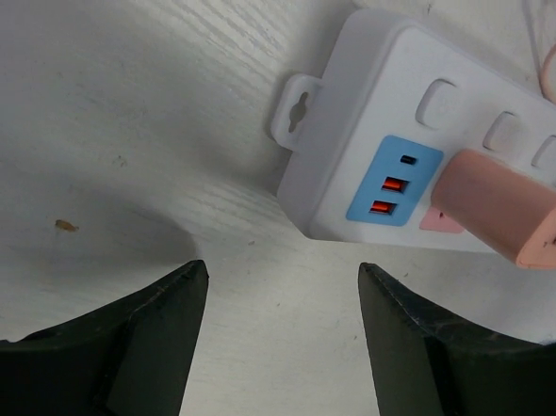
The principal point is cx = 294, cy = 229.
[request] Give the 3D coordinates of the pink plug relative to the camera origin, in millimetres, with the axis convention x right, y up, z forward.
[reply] 74, 6, 124
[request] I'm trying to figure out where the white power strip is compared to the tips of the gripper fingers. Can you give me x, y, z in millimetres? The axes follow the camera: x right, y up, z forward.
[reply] 40, 58, -31
